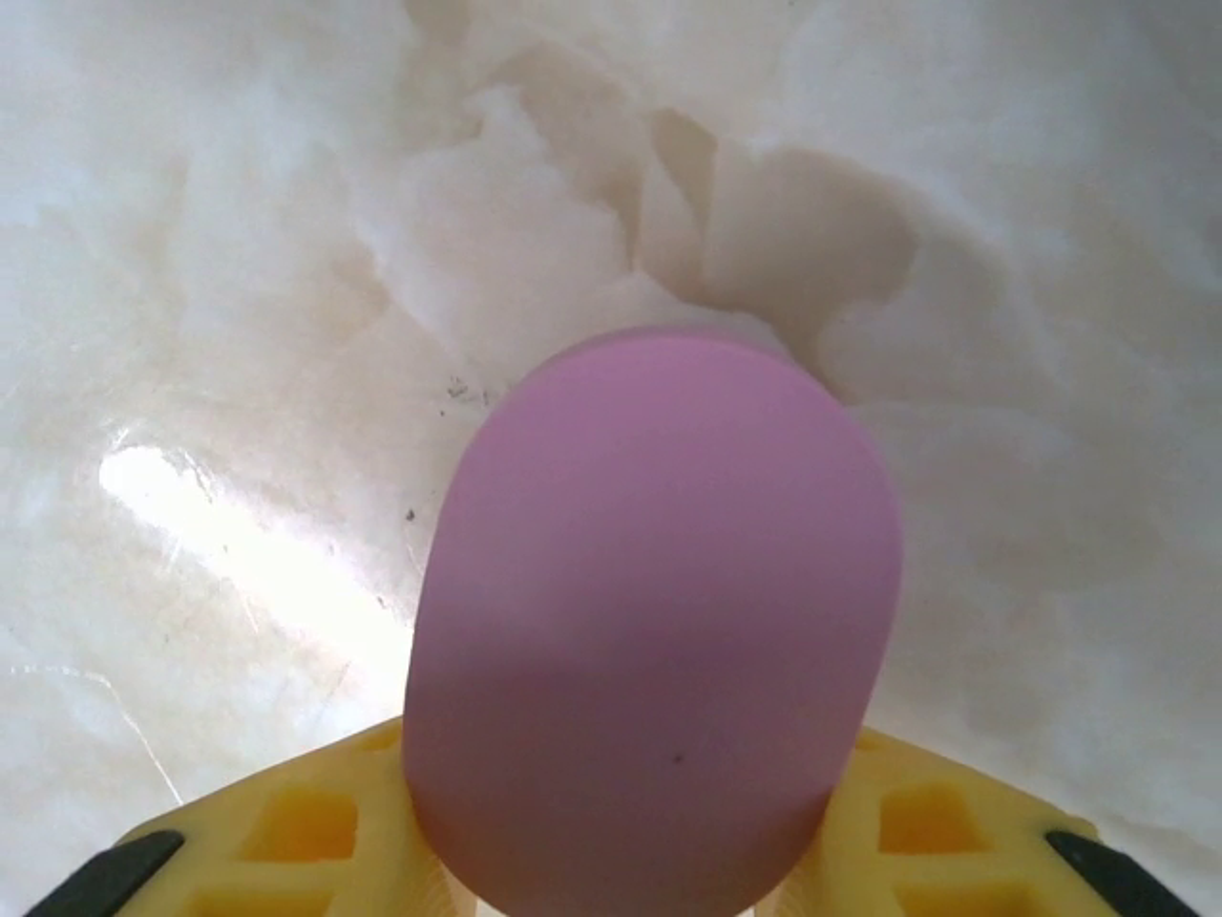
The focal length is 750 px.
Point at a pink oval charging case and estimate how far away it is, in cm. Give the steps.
Location: (657, 633)
Endpoints: (423, 579), (872, 691)
Apparent size = √((872 − 423)² + (691 − 579)²) = 463 px
True size ≈ 4.1 cm
Depth = focal length × true size ÷ apparent size = 750 × 4.1 ÷ 463 = 6.6 cm
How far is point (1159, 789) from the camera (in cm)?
11.7
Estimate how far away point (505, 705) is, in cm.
6.7
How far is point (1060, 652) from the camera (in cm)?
11.2
